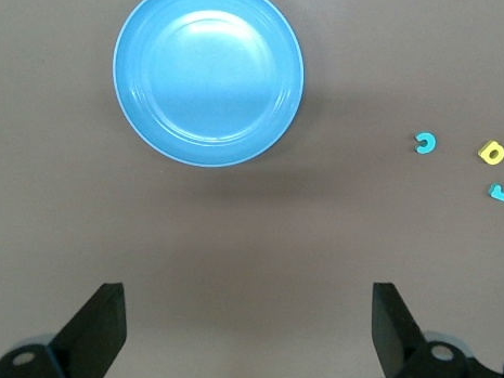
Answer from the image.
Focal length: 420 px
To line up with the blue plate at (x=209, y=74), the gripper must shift left.
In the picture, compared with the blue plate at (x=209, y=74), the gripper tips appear lower.
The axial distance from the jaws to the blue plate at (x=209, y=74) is 0.305 m.
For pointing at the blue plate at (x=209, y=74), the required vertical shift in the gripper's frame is up.
